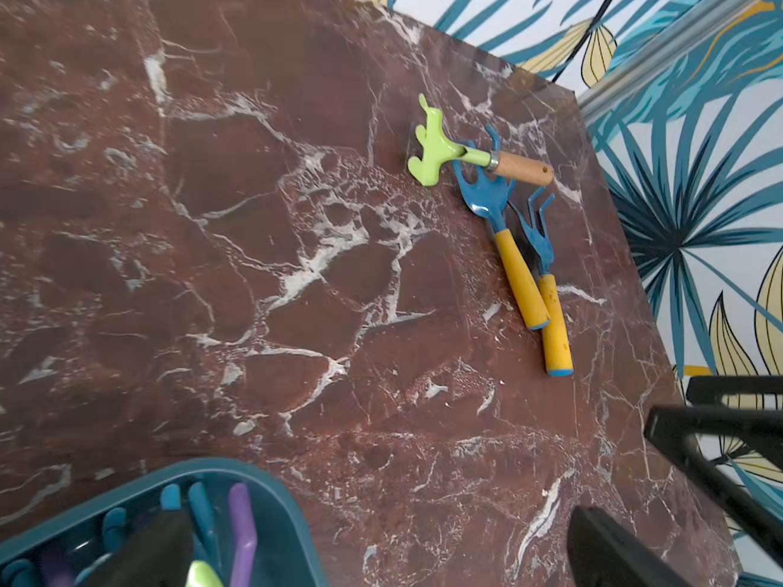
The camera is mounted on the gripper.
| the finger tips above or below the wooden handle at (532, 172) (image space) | below |
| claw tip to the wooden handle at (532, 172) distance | 43 centimetres |
